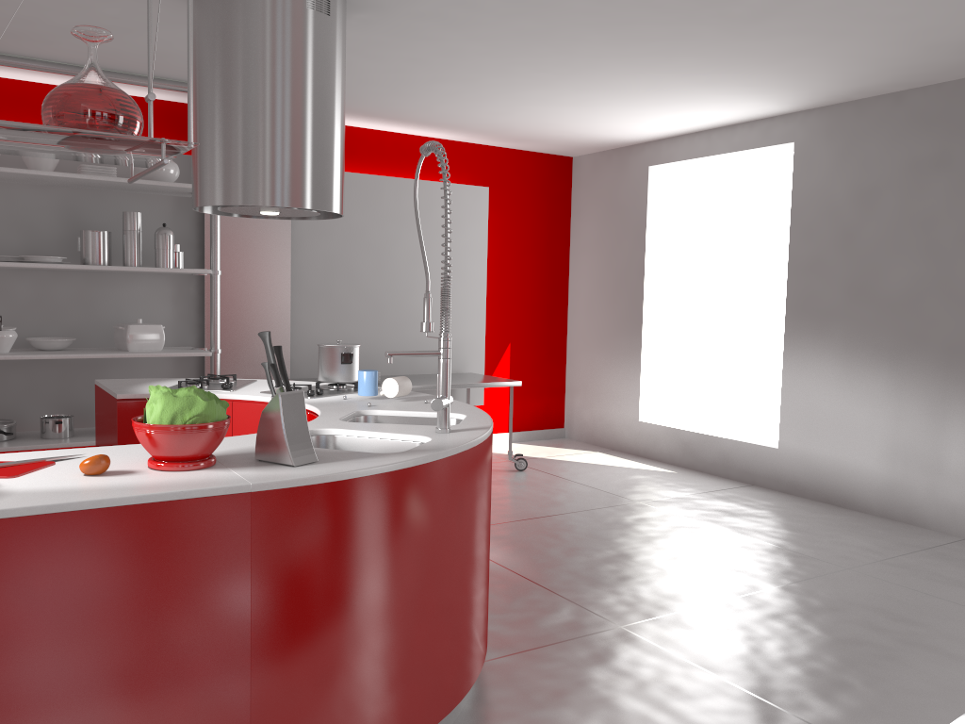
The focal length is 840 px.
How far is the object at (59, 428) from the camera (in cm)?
497.6
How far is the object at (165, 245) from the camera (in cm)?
510.2
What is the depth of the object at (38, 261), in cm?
478.0
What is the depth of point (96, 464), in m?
1.901
